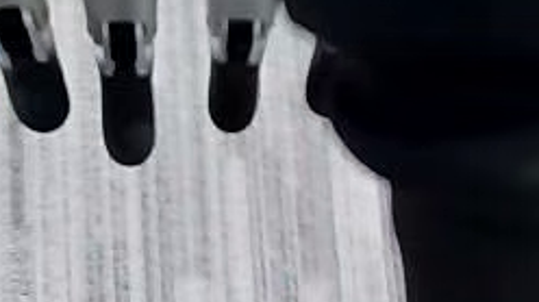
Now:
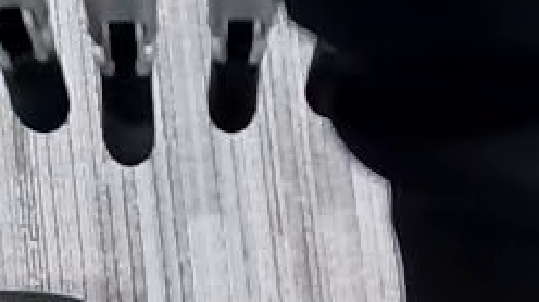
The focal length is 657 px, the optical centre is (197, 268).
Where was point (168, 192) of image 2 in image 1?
[157, 254]
